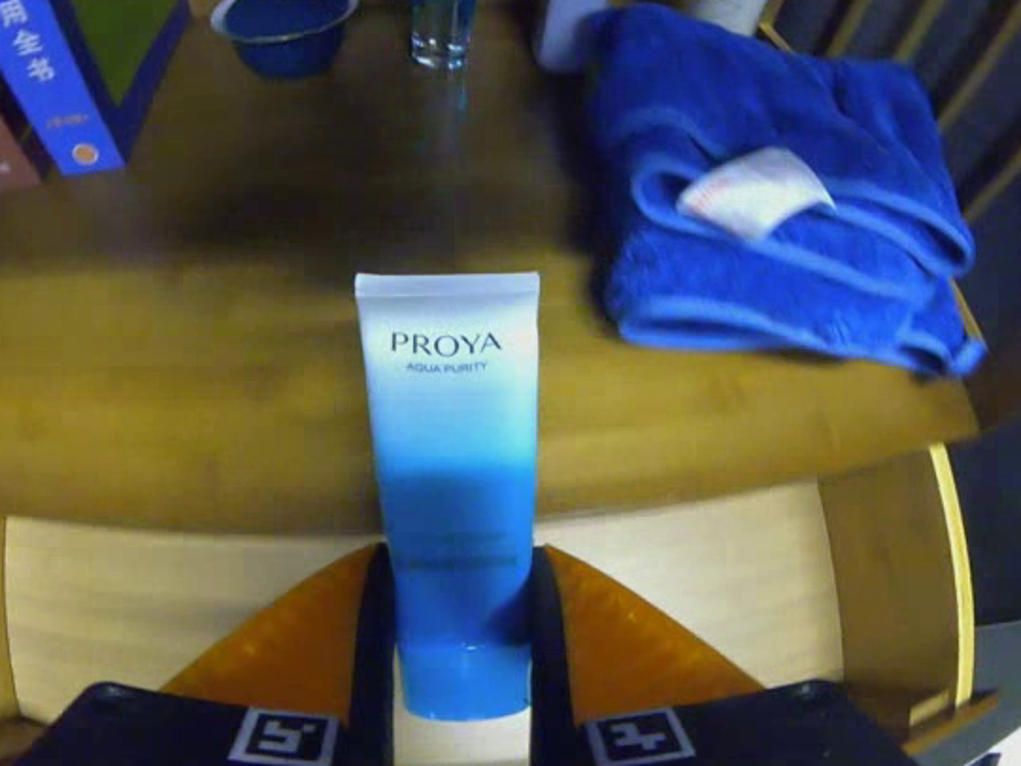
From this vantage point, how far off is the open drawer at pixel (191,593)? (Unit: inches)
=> 10.5
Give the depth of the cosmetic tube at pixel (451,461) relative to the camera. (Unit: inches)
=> 4.6
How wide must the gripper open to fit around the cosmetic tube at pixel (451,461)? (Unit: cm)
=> 3.1
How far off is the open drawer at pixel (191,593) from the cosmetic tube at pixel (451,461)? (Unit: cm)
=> 24.4
